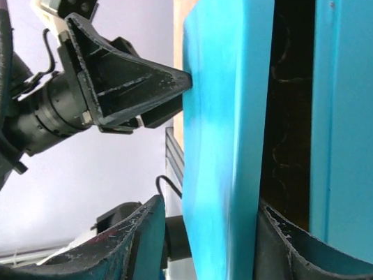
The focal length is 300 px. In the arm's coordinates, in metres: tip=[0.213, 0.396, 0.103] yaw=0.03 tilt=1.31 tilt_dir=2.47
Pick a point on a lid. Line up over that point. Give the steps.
Lid: pixel (227, 129)
Spot straight below the gripper: (213, 199)
Gap right in the picture ≈ 0.023 m
Gap up in the picture ≈ 0.036 m
Picture right, in the arm's axes = (cos(yaw), sin(yaw)) = (cos(0.03), sin(0.03)) = (1.000, 0.030)
Picture up, in the arm's axes = (-sin(yaw), cos(yaw)) = (-0.030, 1.000)
Move = gap right * picture right + gap up * picture up = 0.023 * (1.000, 0.030) + 0.036 * (-0.030, 1.000) = (0.022, 0.037) m
New position = tip + move = (0.213, 0.396) + (0.022, 0.037) = (0.235, 0.433) m
Distance to move = sqrt(0.022^2 + 0.037^2) = 0.043 m
Lined up before the move (within 0.02 m)? 0.043 >= 0.02, so no
